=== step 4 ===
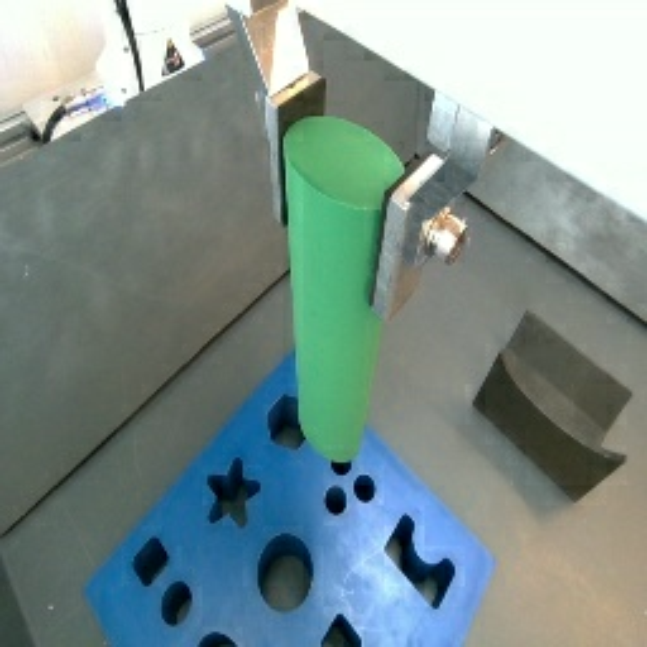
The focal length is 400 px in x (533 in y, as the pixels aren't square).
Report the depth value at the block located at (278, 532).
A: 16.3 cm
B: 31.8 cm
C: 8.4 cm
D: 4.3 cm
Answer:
B
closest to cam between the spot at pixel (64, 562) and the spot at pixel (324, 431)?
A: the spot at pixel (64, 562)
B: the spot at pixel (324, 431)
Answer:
B
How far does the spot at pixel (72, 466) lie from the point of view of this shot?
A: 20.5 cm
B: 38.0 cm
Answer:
B
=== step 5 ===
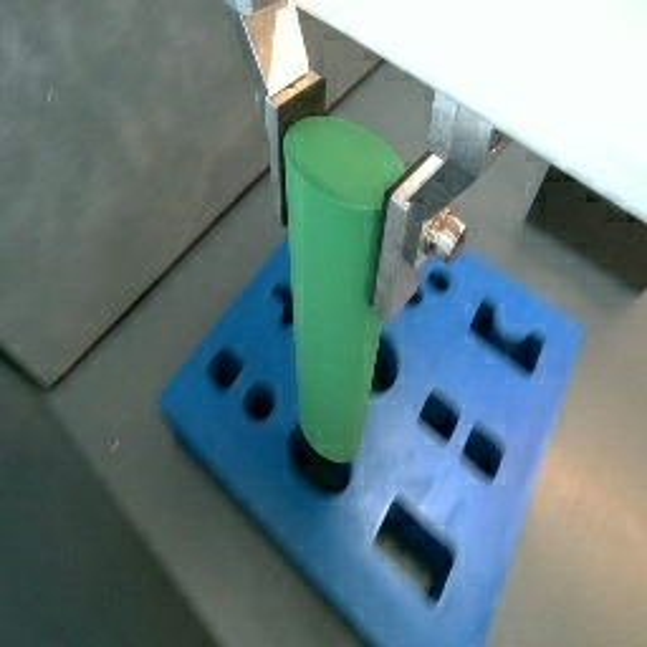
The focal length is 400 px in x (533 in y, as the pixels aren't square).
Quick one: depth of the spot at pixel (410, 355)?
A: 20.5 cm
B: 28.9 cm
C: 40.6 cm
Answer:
B
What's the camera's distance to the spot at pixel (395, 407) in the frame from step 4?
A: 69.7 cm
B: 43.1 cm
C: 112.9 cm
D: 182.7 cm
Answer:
B
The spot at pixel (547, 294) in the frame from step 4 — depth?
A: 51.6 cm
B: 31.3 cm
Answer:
A
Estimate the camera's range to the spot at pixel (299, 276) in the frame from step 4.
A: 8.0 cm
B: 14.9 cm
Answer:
B
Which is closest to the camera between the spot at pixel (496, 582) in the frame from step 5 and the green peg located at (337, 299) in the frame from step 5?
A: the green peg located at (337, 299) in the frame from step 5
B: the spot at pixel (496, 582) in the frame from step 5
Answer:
A
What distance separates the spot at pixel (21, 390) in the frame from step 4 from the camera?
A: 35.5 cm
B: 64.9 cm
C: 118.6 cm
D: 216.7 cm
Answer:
A
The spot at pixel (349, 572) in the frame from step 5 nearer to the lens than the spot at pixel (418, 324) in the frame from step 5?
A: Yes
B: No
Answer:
A
